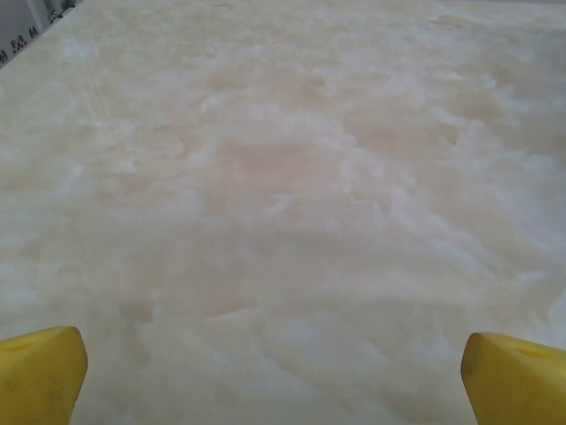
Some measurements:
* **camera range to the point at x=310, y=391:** 136 mm
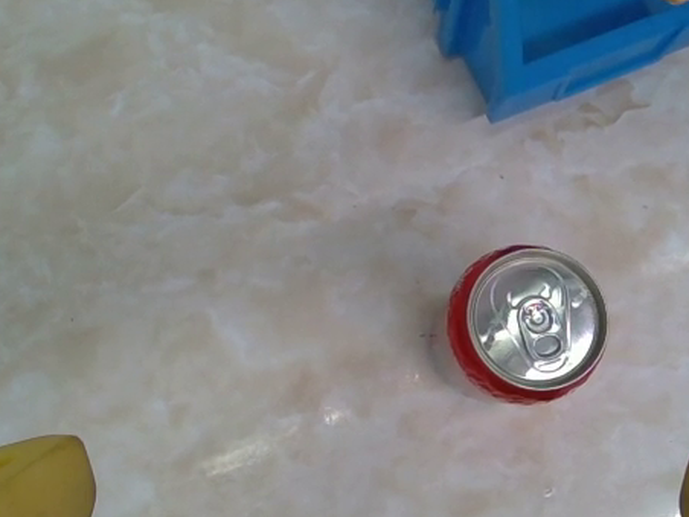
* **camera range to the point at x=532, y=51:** 373 mm
